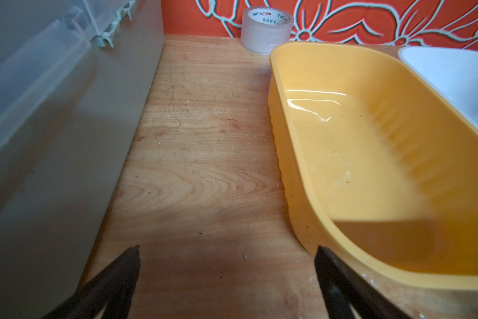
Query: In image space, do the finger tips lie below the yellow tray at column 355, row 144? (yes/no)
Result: yes
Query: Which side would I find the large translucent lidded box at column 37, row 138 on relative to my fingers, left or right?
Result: left
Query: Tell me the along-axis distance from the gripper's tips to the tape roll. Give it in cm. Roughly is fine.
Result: 31 cm
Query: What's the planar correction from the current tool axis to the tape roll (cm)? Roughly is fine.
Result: right: 7 cm, up: 13 cm
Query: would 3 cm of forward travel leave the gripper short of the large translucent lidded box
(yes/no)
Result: no
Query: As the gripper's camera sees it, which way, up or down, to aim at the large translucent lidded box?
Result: up
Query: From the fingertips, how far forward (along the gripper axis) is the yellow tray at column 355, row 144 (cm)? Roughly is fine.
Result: 14 cm
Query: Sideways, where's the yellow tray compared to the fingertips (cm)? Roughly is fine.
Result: right: 16 cm
